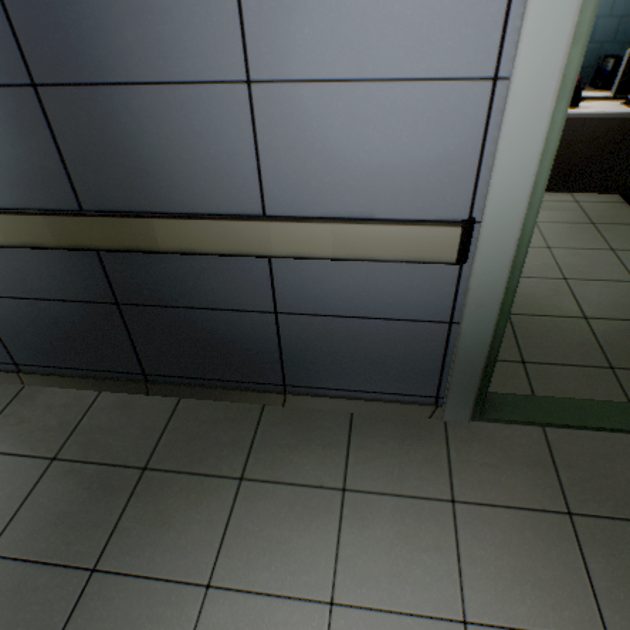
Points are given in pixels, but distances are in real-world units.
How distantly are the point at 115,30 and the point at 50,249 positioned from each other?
988mm

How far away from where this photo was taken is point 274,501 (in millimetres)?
2068

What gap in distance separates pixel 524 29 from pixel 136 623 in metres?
2.42

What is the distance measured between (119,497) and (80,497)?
0.63 feet

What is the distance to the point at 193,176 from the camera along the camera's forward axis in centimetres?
184

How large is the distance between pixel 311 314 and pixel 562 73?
129 centimetres

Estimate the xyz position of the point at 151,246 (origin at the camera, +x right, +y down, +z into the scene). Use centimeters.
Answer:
(-72, -29, 200)

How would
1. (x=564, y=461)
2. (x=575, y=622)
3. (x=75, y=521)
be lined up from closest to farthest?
(x=575, y=622), (x=75, y=521), (x=564, y=461)

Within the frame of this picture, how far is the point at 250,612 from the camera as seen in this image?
1692mm

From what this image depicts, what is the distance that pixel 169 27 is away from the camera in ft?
5.07

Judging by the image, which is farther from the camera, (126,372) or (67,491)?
(126,372)

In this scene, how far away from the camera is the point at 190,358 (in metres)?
2.45

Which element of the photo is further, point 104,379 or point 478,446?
point 104,379

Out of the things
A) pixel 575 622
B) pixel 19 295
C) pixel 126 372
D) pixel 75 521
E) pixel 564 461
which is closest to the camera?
pixel 575 622

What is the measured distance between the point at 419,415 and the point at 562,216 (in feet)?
9.88

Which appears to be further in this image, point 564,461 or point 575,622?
point 564,461

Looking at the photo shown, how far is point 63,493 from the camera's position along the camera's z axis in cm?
215

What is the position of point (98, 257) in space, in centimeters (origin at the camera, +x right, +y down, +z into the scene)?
(-101, -26, 214)

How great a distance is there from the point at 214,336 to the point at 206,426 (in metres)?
0.51

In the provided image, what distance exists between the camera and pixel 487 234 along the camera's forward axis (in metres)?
1.77

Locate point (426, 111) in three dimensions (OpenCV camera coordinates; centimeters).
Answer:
(38, -69, 158)

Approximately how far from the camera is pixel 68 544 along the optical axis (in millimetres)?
1939

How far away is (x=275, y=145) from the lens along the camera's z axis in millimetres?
1719
